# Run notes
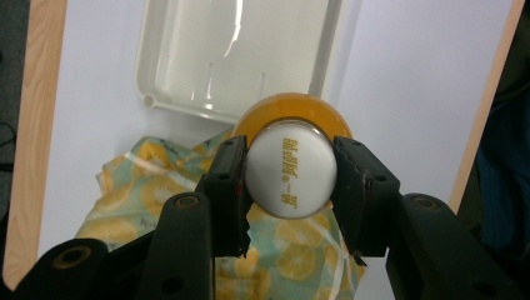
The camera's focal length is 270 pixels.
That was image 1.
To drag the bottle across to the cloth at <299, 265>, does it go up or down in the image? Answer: down
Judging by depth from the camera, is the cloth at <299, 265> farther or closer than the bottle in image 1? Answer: farther
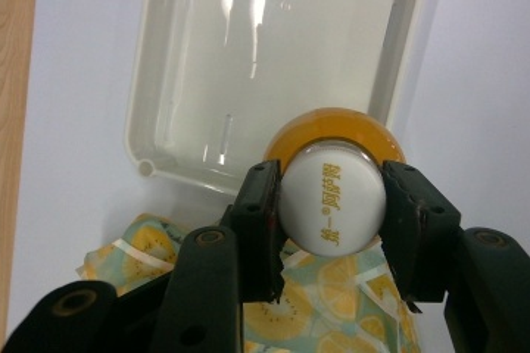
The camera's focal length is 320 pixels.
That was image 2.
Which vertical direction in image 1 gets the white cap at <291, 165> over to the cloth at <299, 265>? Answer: down
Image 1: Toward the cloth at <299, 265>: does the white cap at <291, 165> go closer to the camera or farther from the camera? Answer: farther
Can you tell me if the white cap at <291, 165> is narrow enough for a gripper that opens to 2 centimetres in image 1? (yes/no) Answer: no
